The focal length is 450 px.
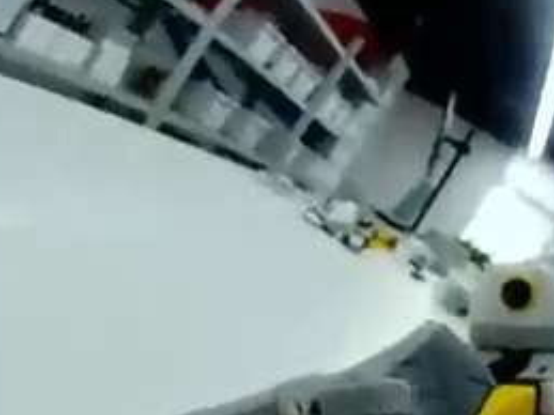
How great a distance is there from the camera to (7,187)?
1.125 feet

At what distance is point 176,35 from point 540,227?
4768 millimetres

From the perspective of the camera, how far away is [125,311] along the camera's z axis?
280mm

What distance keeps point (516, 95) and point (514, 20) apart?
146.9cm

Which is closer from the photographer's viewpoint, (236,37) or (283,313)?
(283,313)

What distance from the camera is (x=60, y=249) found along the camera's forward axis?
1.004 ft

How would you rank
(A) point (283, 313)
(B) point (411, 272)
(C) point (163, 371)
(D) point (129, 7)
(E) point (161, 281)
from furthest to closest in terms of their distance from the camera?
(D) point (129, 7) → (B) point (411, 272) → (A) point (283, 313) → (E) point (161, 281) → (C) point (163, 371)

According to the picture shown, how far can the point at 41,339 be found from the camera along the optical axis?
8.09 inches

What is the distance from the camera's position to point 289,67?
3296 mm

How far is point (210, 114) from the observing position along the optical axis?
3.11m

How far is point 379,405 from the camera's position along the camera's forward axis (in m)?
0.10

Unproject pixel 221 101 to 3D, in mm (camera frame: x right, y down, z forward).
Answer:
(-400, -743, 3115)

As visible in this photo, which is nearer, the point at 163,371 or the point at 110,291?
the point at 163,371

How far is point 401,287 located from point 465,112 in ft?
17.99

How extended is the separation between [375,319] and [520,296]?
0.34m

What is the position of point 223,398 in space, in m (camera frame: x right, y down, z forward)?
(-0.034, 0.109, 0.247)

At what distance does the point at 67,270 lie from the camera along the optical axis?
28.5cm

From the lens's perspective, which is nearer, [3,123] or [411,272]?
[3,123]

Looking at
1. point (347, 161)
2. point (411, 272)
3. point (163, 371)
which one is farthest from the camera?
point (347, 161)

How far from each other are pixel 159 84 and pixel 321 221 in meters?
2.13

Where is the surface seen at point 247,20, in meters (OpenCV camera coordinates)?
(-0.239, -1.277, 2.917)

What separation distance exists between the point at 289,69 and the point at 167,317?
10.611 feet

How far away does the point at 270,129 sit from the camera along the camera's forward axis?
3740 millimetres
